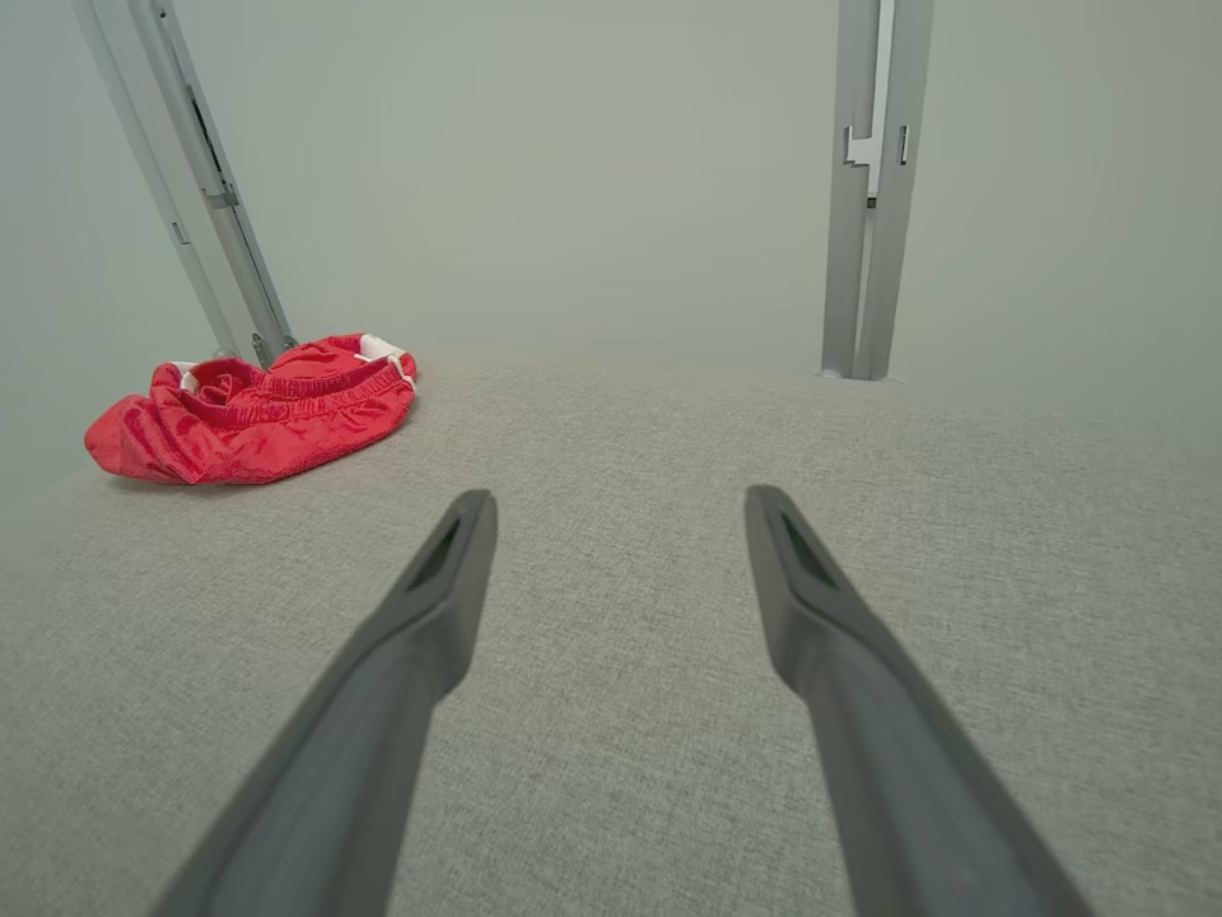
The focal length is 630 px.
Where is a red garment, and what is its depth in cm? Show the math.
Position in the image: (238, 424)
Endpoints: (85, 443), (414, 391)
Apparent span = √((414 − 85)² + (443 − 391)²) = 333 px
Actual span ≈ 23.3 cm
Distance = focal length × actual span ÷ apparent span = 630 × 23.3 ÷ 333 = 44.1 cm
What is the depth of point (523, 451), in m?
0.39
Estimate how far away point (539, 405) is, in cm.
45.3
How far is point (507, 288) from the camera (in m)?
0.93
